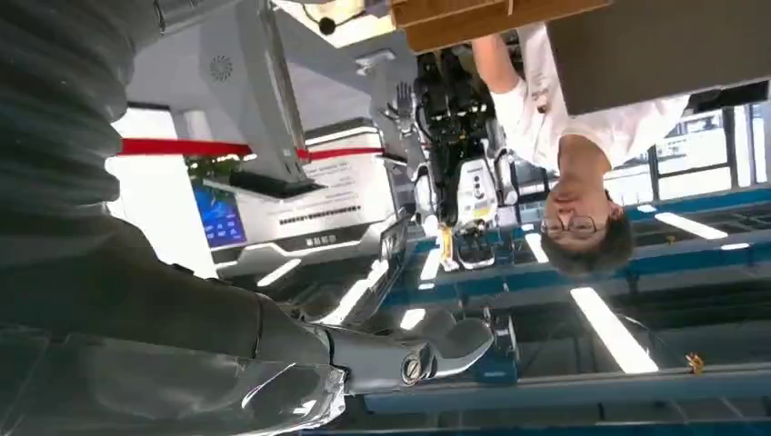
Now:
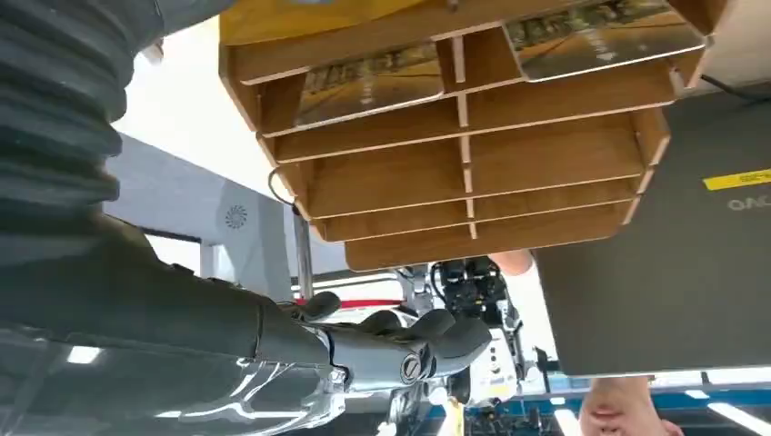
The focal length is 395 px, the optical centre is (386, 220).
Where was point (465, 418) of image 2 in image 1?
[454, 238]
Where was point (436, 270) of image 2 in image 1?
[421, 109]
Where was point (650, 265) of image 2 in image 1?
[638, 27]
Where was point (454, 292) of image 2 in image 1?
[439, 128]
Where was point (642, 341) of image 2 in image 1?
[626, 82]
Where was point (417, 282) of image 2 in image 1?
[403, 122]
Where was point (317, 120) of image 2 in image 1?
out of view
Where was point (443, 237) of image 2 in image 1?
[484, 14]
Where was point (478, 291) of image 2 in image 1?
[462, 126]
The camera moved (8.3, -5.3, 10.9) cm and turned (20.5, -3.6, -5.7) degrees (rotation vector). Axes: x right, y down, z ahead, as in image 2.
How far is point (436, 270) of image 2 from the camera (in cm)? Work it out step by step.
Match in image 1: (421, 109)
Lens distortion: small
Without the rotation = (421, 109) rotated by (-20.5, 3.6, 5.7) degrees = (448, 258)
Disparity in x = 448 - 436 = 12 px
Pixels from centre = 448 - 386 = 62 px
Depth = (focal length × move right - pixels from centre × move ahead) / disparity = (395 × 8.3 - 62 × 10.9) / 12 = (3278.5 - 675.8) / 12 = 2602.7 / 12 = 216.9 cm
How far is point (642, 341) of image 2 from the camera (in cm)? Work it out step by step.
Match in image 1: (626, 82)
Lens distortion: small
Without the rotation = (626, 82) rotated by (-20.5, 3.6, 5.7) degrees = (654, 251)
Disparity in y = 251 - 341 = -90 px
Pixels from centre = 251 - 220 = 31 px
Depth = (focal length × move down - pixels from centre × move ahead) / disparity = (395 × (-5.3) - 31 × 10.9) / (-90) = (-2093.5 - 337.9) / (-90) = -2431.4 / (-90) = 27.0 cm
